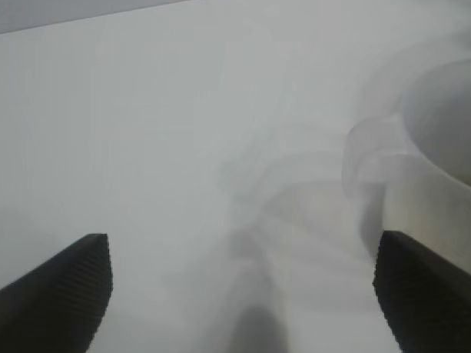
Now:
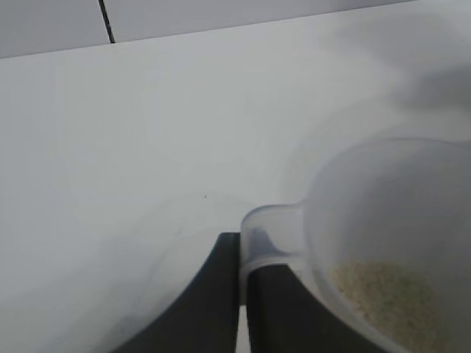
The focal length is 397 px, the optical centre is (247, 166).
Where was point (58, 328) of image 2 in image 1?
[187, 200]
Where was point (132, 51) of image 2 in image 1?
[224, 3]
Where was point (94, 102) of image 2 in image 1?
[197, 45]
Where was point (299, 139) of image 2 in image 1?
[372, 72]
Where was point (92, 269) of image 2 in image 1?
[208, 164]
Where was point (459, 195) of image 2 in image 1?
out of view
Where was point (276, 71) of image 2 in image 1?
[352, 15]
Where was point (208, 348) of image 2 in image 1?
on the gripper
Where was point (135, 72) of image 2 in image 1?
[228, 20]
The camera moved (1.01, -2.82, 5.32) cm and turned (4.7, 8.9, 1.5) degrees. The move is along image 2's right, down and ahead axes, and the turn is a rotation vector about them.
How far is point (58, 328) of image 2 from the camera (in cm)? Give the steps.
Same point in image 1: (187, 200)
Lens distortion: small
With the camera's turn undone = (187, 200) rotated by (-4.7, -8.9, -1.5) degrees = (122, 238)
Disparity in y = 238 − 328 = -90 px
Pixels from centre = 238 − 166 = 72 px
Depth = (focal length × move down − pixels from centre × move ahead) ÷ disparity = (397 × (-2.82) − 72 × 5.32) ÷ (-90) = (-1119.54 − 383.04) ÷ (-90) = -1502.58 ÷ (-90) = 16.7 cm
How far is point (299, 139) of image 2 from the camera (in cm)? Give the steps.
Same point in image 1: (372, 72)
Lens distortion: small
With the camera's turn undone = (372, 72) rotated by (-4.7, -8.9, -1.5) degrees = (304, 106)
Disparity in y = 106 − 139 = -33 px
Pixels from centre = 106 − 166 = -60 px
Depth = (focal length × move down − pixels from centre × move ahead) ÷ disparity = (397 × (-2.82) − (-60) × 5.32) ÷ (-33) = (-1119.54 − (-319.2)) ÷ (-33) = -800.34 ÷ (-33) = 24.3 cm
